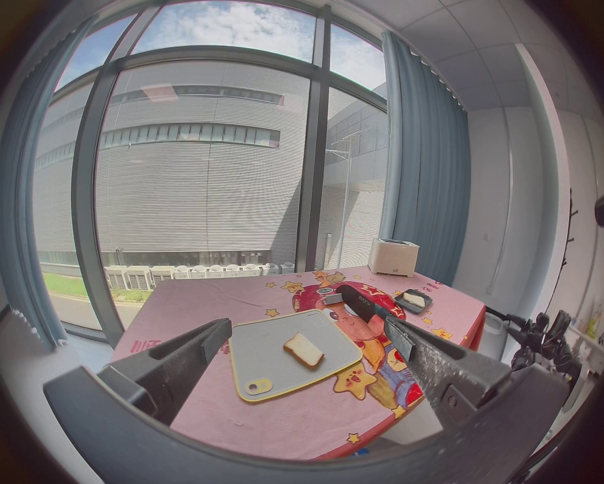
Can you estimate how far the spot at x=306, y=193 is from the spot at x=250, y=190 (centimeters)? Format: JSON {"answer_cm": 33.2}
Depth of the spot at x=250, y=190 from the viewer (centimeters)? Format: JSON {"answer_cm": 90.0}
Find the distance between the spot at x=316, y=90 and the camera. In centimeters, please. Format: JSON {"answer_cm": 80.4}
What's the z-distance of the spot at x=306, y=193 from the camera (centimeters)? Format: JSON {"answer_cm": 97.8}
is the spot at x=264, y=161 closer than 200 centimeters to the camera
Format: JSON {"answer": true}
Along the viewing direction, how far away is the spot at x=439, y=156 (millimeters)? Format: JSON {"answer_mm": 1186}
